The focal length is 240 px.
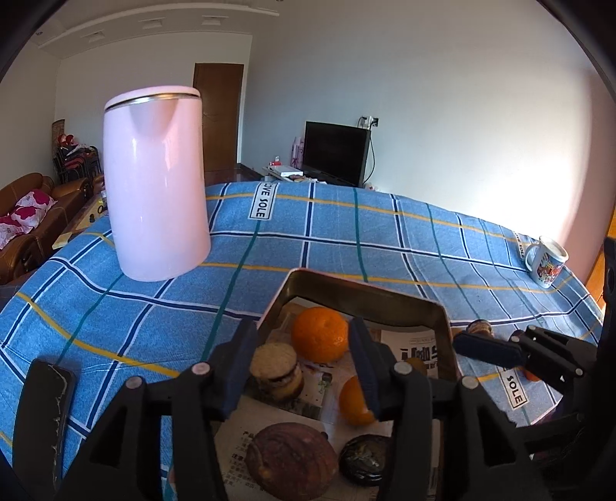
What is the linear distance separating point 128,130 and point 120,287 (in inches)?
6.90

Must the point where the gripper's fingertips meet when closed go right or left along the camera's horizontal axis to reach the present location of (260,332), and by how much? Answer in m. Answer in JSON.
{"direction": "left", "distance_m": 0.029}

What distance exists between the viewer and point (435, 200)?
125.6cm

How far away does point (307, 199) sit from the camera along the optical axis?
0.383 m

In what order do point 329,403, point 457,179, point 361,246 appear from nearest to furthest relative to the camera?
point 329,403, point 361,246, point 457,179

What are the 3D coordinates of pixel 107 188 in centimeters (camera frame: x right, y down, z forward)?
(-21.1, -8.2, 18.1)

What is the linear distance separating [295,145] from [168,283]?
2330 millimetres

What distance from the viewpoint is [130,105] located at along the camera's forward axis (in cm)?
13.7

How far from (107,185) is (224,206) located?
0.677 feet

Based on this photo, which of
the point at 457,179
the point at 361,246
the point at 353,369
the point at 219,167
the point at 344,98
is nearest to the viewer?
the point at 353,369

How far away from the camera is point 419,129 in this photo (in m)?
1.183

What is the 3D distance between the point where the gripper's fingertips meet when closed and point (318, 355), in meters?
0.048

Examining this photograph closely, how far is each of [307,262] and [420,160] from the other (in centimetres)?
138.0

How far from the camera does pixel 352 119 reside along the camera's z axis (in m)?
1.635

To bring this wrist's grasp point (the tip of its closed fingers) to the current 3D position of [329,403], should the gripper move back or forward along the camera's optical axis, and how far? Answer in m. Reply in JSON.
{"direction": "forward", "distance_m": 0.020}

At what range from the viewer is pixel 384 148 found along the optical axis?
4.837 feet

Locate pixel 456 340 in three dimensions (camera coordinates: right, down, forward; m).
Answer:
(0.106, 0.052, 0.129)

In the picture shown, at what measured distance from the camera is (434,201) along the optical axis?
126.2 cm

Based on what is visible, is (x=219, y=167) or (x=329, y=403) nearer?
(x=329, y=403)

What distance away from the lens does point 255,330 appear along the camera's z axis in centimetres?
11.2

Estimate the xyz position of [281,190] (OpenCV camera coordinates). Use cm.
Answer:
(-3.4, -12.3, 38.6)

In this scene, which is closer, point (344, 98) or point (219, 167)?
point (344, 98)

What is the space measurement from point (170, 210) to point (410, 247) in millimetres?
350

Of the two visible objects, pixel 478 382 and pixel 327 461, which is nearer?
pixel 478 382

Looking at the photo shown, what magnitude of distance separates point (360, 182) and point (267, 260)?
144.6cm

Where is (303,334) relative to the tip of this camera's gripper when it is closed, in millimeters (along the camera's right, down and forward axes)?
(2, 18, 38)

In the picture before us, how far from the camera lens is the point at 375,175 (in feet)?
5.298
